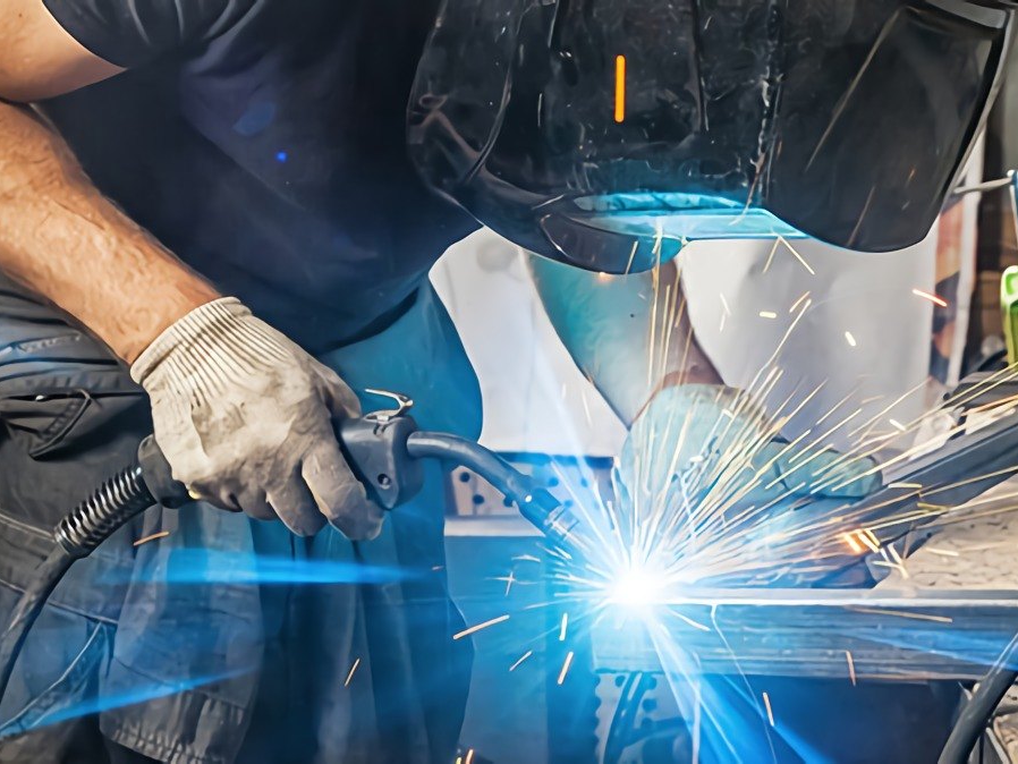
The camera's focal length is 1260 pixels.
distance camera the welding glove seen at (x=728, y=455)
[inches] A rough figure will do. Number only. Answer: 38
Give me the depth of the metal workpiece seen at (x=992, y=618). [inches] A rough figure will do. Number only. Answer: 34
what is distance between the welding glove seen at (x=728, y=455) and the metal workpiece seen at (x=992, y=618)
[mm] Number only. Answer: 215
